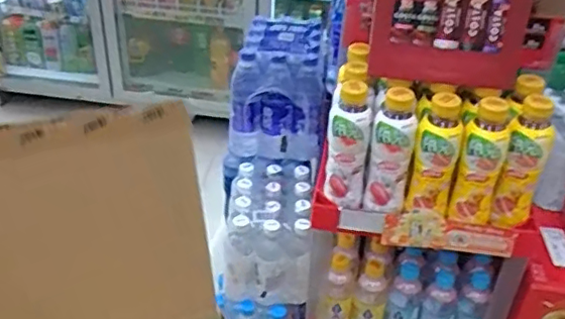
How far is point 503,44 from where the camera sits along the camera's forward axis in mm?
845

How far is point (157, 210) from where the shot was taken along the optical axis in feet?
1.818

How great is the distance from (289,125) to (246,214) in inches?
8.51

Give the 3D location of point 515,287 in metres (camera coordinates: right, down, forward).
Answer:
(0.376, 0.206, 0.962)

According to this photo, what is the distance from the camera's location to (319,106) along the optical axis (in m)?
1.196

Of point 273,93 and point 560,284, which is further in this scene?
point 273,93

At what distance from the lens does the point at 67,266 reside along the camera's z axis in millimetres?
532

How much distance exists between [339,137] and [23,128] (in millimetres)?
483

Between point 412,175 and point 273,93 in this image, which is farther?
point 273,93

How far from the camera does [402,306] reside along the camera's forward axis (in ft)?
3.499

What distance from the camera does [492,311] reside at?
3.314 feet

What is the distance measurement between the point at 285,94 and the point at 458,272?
47.2cm

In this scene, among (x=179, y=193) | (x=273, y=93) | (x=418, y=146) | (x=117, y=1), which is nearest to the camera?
(x=179, y=193)

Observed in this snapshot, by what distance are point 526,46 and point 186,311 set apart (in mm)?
686

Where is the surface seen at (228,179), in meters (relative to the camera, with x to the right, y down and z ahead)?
(-0.119, 0.044, 1.315)

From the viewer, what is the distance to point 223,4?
7.820ft

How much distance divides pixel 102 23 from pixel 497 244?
1.992 m

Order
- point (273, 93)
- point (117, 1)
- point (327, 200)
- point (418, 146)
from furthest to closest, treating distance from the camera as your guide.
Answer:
point (117, 1)
point (273, 93)
point (327, 200)
point (418, 146)

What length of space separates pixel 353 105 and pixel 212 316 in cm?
40.9

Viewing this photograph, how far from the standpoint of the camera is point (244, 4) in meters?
2.383

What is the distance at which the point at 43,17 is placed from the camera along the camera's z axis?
2.360 meters

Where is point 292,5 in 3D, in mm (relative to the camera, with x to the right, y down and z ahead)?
(38, -608, 2351)

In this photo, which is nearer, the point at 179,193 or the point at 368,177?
the point at 179,193
